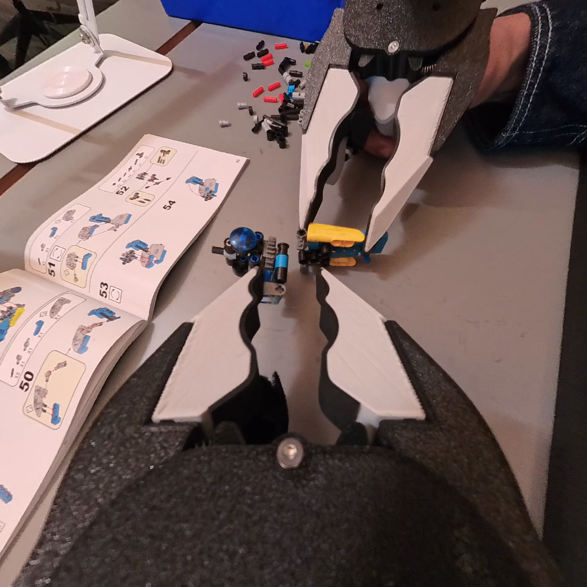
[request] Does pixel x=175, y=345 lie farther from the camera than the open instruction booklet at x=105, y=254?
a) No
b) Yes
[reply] a) No
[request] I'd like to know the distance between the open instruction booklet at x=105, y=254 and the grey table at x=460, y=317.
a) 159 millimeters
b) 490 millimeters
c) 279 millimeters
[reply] c) 279 millimeters
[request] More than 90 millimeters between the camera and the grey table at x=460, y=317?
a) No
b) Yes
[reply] b) Yes
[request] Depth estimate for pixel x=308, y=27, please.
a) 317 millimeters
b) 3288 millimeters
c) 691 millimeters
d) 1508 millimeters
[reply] a) 317 millimeters
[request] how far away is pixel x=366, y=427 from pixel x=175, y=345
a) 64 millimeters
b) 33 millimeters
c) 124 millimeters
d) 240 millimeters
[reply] a) 64 millimeters
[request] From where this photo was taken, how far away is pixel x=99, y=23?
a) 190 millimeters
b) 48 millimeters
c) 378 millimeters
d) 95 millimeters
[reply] c) 378 millimeters
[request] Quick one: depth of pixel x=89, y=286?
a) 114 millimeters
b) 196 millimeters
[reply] b) 196 millimeters
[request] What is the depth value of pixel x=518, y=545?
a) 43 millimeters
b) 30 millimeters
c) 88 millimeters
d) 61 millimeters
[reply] a) 43 millimeters
